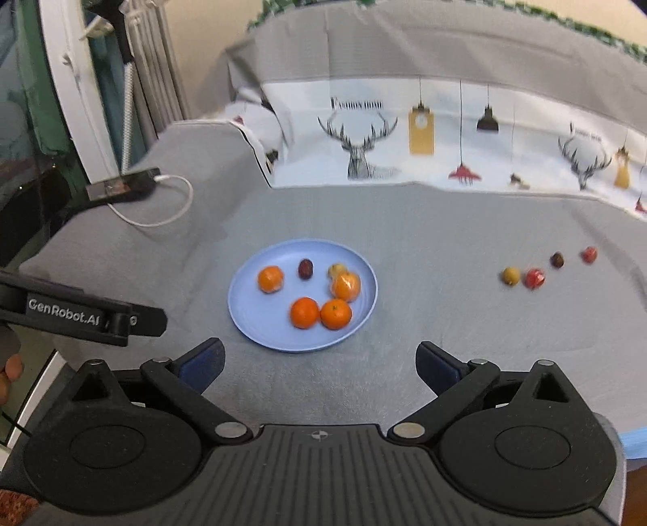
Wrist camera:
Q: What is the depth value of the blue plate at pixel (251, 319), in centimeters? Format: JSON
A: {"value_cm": 39.1}
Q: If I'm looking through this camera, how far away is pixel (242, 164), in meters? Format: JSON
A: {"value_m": 0.564}
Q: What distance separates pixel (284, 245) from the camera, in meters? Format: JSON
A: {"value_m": 0.466}
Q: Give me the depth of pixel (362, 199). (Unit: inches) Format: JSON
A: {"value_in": 23.5}
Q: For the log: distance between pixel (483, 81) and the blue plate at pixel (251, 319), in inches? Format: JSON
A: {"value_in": 27.8}
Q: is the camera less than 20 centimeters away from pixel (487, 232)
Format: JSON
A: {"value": false}
